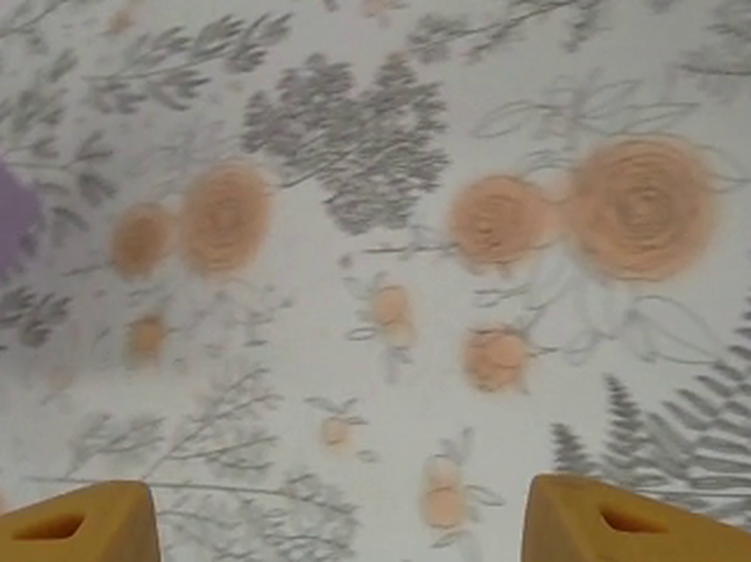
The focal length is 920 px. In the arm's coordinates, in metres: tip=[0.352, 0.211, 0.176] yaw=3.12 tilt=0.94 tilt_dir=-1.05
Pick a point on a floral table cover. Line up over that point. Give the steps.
Floral table cover: pixel (532, 45)
Going straight down, the gripper lands at: (730, 500)
Gap right in the picture ≈ -0.039 m
Gap up in the picture ≈ 0.129 m
Picture right, in the arm's axes = (cos(yaw), sin(yaw)) = (cos(3.12), sin(3.12)) = (-1.000, 0.022)
Picture up, in the arm's axes = (-sin(yaw), cos(yaw)) = (-0.022, -1.000)
Move = gap right × picture right + gap up × picture up = -0.039 × (-1.000, 0.022) + 0.129 × (-0.022, -1.000) = (0.036, -0.130) m
Target = tip + move = (0.352, 0.211) + (0.036, -0.130) = (0.388, 0.081) m
Distance to move = √(0.036² + (-0.130)²) = 0.135 m
Lined up before moving (within 0.02 m)? 0.135 ≥ 0.02, so no
